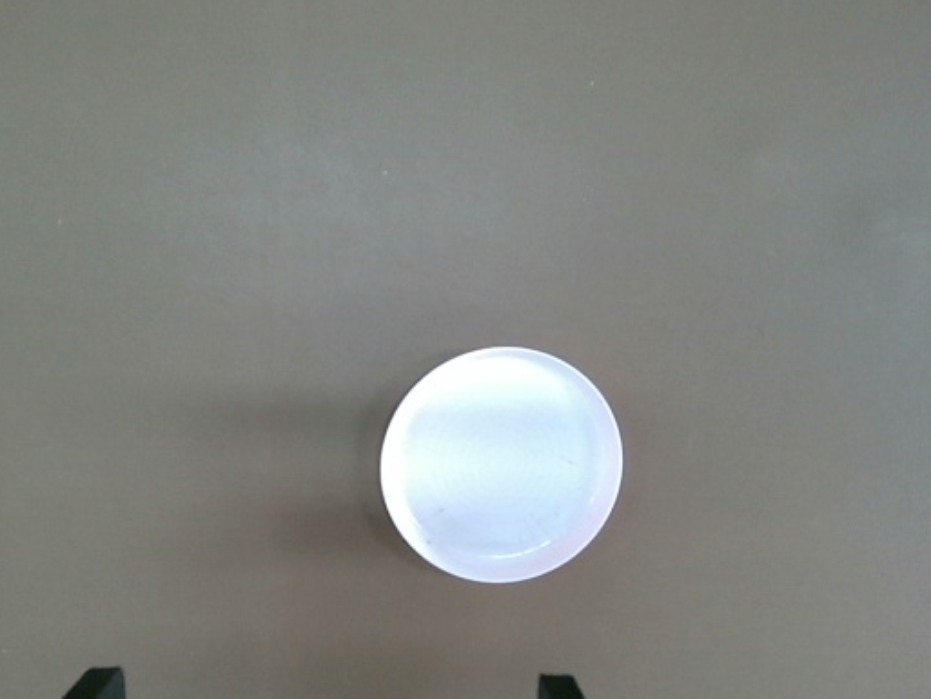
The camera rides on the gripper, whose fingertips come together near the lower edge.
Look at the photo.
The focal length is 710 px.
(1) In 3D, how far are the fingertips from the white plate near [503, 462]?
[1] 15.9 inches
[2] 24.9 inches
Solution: 1
